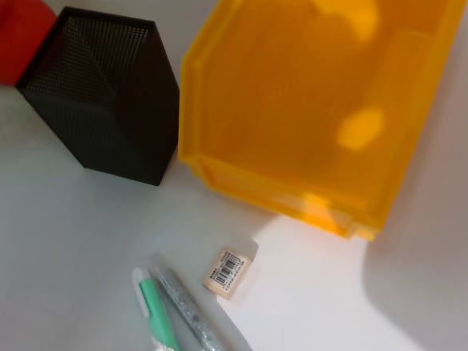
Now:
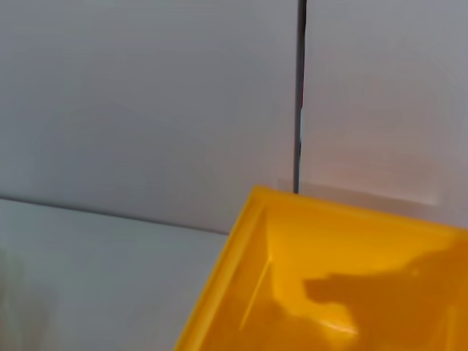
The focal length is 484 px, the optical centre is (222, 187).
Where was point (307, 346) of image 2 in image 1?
[335, 34]
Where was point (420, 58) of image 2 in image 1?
out of view
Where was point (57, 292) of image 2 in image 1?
[130, 4]
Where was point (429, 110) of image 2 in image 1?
out of view
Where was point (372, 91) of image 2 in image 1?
out of view
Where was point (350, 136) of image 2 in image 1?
out of view
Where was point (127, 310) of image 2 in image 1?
[189, 16]
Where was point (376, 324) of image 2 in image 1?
[394, 12]
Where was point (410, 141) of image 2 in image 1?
out of view
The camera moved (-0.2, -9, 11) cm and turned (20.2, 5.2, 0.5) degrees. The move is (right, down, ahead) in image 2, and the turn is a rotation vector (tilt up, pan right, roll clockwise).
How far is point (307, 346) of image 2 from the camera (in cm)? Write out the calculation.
Same point in image 1: (335, 34)
Lens distortion: small
Corrected for the turn = (335, 34) rotated by (-20.2, -5.2, -0.5) degrees = (285, 210)
Disparity in y = 210 - 346 = -136 px
Pixels from centre = 210 - 187 = 23 px
Depth = (focal length · move down - pixels from centre · move ahead) / disparity = (484 · (-9) - 23 · 11) / (-136) = (-4356 - 253) / (-136) = -4609 / (-136) = 33.9 cm
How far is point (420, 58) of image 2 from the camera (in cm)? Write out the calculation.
Same point in image 1: out of view, so can't triangulate
Estimated depth ≈ 27.7 cm
